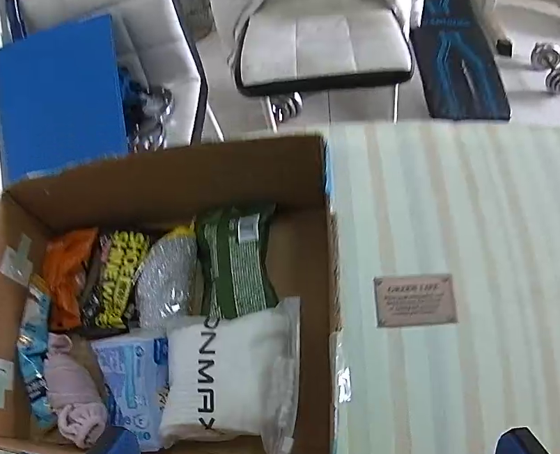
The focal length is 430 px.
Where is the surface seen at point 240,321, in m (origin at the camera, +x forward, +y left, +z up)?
(0.326, 0.031, -0.073)

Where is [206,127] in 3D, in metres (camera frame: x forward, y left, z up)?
(1.348, 0.237, 0.325)

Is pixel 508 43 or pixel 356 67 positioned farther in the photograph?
pixel 508 43

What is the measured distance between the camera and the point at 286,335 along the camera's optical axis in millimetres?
330

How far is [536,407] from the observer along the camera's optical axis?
30.5 cm

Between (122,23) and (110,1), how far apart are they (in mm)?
67

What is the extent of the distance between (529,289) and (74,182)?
0.45 metres

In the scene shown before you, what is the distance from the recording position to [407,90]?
145.6cm

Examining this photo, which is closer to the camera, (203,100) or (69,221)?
(69,221)

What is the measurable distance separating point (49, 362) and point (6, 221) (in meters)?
0.16

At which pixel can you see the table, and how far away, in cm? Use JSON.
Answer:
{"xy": [529, 268], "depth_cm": 37.1}

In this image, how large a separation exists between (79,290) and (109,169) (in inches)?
5.15

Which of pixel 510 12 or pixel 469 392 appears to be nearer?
pixel 469 392

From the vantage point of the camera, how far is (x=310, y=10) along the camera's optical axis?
113.1 cm

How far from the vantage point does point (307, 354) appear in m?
0.34

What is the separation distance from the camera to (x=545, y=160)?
0.43m

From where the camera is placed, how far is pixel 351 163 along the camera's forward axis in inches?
18.11

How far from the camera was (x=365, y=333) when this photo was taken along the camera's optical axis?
367 mm
